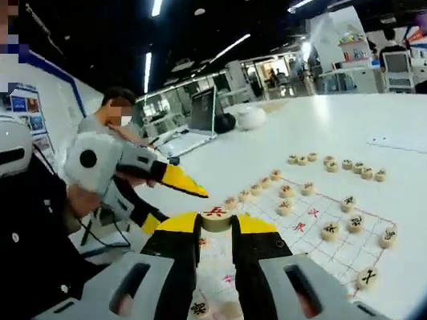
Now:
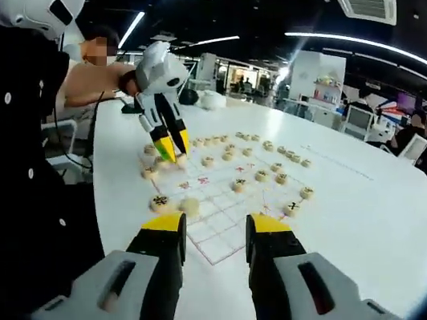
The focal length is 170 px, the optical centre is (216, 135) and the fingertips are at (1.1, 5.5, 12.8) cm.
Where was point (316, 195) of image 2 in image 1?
[400, 235]
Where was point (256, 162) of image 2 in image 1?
[322, 204]
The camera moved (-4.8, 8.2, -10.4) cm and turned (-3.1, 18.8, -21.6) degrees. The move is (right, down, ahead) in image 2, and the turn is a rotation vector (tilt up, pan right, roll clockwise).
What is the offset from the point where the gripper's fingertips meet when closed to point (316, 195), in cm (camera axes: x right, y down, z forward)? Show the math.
Match in image 1: (400, 235)
Lens distortion: too large to triangulate
Depth by eye ≈ 26.5 cm
Right of the camera ≈ 18.9 cm
Down from the camera ≈ 11.4 cm
From the fingertips = (right, down, depth) - fingertips = (18.9, 11.4, 26.5) - (1.1, 5.5, 12.8) = (17.8, 5.9, 13.7) cm
If I closed now, would that point be between the fingertips? no
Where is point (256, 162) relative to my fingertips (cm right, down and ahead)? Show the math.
Match in image 1: (322, 204)
Lens distortion: too large to triangulate
Depth by eye ≈ 37.7 cm
Right of the camera ≈ 9.1 cm
Down from the camera ≈ 6.2 cm
From the fingertips = (right, down, depth) - fingertips = (9.1, 6.2, 37.7) - (1.1, 5.5, 12.8) = (8.0, 0.7, 24.9) cm
If I closed now, would that point be between the fingertips? no
